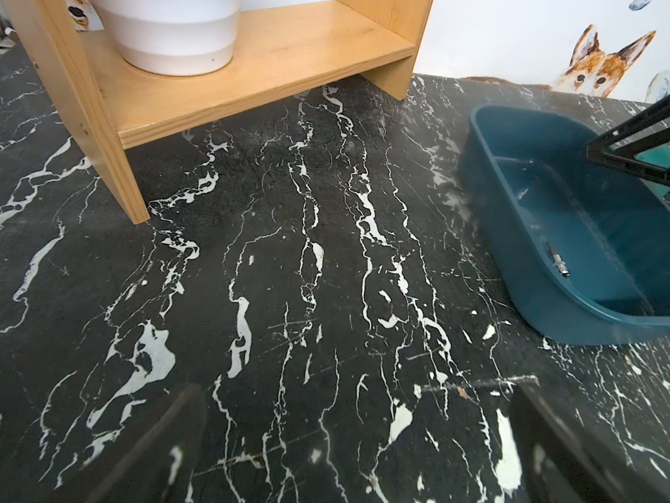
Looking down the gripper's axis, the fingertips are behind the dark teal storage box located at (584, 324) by 106 mm.
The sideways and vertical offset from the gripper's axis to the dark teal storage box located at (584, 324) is 155 mm right and 75 mm down.
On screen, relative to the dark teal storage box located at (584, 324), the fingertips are lower.
